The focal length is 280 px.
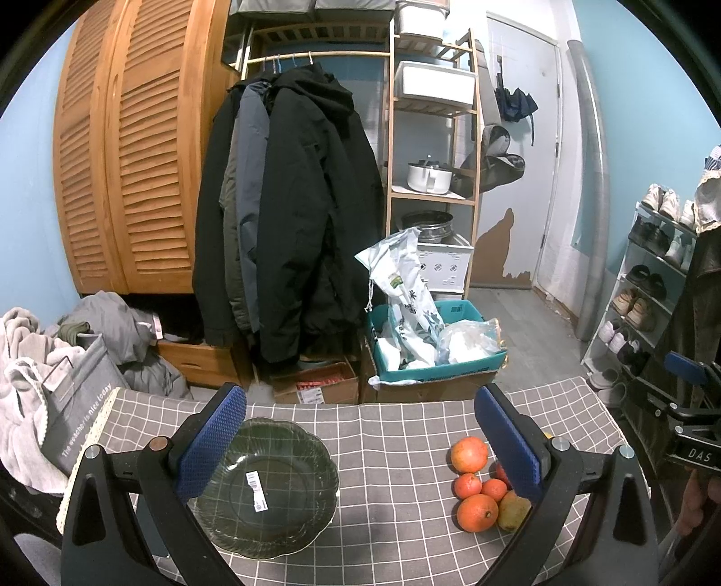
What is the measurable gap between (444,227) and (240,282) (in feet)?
2.289

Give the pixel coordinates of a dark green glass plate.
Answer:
[270, 487]

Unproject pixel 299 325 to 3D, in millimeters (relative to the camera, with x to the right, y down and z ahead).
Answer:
(-154, 55, 705)

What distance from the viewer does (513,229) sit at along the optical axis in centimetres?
163.3

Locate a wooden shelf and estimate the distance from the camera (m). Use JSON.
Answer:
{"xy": [441, 198], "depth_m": 0.794}

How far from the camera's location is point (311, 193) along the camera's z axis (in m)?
0.580

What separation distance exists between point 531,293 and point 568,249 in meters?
0.463

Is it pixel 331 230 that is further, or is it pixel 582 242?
pixel 582 242

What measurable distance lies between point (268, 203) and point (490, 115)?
80.0 cm

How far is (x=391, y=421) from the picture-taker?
473 mm

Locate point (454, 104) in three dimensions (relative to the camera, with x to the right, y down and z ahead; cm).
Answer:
(28.6, -60.1, 63.5)

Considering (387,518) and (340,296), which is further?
(340,296)

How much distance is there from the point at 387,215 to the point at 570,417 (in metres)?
0.746

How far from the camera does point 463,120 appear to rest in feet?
2.923

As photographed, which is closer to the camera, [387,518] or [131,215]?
[387,518]

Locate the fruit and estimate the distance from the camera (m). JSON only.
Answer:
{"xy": [478, 510], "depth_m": 0.280}

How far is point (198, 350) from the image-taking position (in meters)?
0.844

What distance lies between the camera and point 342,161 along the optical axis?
613mm

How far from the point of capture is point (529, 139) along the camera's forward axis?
1.303 meters

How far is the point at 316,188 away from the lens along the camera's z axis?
585mm
